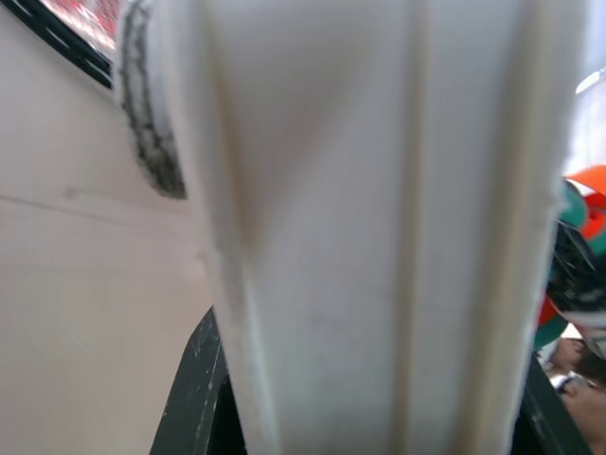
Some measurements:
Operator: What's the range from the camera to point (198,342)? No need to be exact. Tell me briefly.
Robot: 7 cm from the camera.
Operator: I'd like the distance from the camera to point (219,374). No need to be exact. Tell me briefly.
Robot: 6 cm.
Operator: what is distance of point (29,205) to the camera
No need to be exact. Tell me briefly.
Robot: About 22 cm.
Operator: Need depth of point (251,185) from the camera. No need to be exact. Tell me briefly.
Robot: Close to 5 cm.
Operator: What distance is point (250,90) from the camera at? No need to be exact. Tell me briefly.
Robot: Approximately 5 cm.
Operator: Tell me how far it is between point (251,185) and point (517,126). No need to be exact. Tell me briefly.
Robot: ~4 cm
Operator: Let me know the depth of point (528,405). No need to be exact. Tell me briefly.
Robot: I'd say 6 cm.
